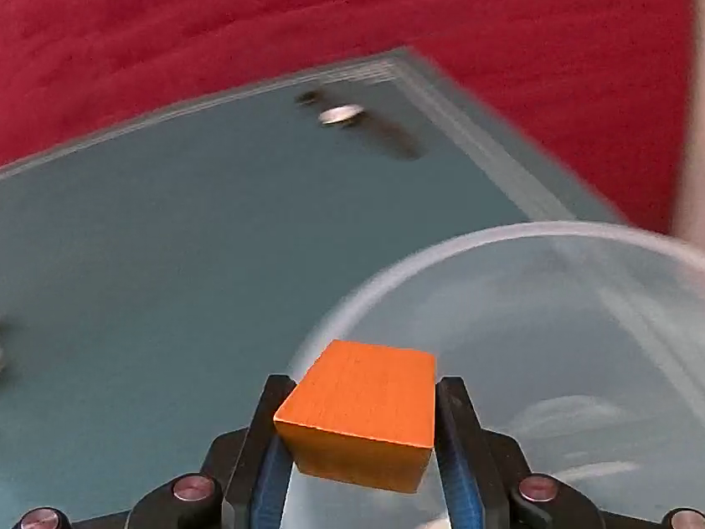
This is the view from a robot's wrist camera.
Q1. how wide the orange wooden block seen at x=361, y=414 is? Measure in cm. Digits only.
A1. 3.2

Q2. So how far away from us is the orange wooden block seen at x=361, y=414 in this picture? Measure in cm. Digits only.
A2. 10.3

